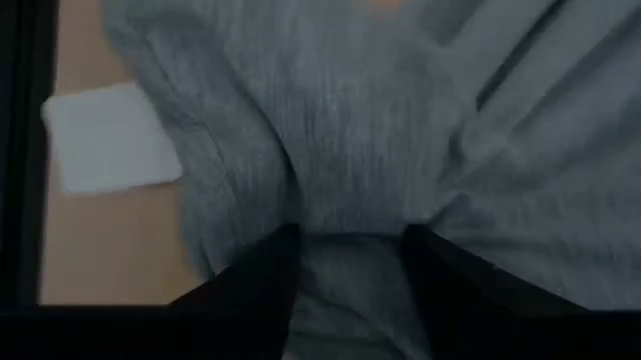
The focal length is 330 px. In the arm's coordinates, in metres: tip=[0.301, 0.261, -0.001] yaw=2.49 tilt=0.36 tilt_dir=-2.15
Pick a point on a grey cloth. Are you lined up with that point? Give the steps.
Grey cloth: pixel (312, 93)
Spot straight below the gripper: (353, 236)
Error right in the picture ~ -0.014 m
Error up in the picture ~ 0.046 m
Picture right, in the arm's axes = (cos(yaw), sin(yaw)) = (cos(2.49), sin(2.49)) = (-0.795, 0.606)
Picture up, in the arm's axes = (-sin(yaw), cos(yaw)) = (-0.606, -0.795)
Move = error right * picture right + error up * picture up = -0.014 * (-0.795, 0.606) + 0.046 * (-0.606, -0.795) = (-0.017, -0.045) m
Target = tip + move = (0.301, 0.261) + (-0.017, -0.045) = (0.284, 0.216) m
Distance to move = sqrt((-0.017)**2 + (-0.045)**2) = 0.048 m
Lined up (within 0.02 m)? 0.048 >= 0.02, so no
